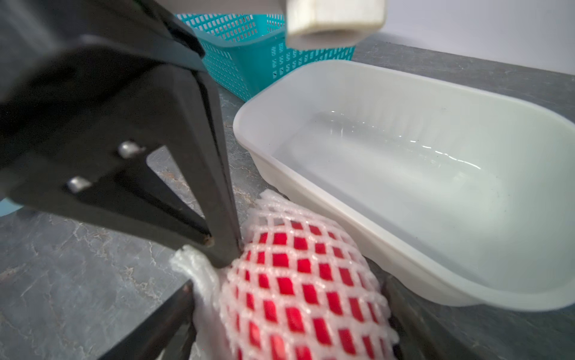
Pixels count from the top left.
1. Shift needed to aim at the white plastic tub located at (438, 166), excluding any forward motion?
Adjust 14.4 cm right and 0.6 cm up.
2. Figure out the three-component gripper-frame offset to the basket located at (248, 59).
4.5 cm left, 9.5 cm up and 18.3 cm forward, relative to the hand.
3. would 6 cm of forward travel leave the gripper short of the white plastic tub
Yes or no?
Yes
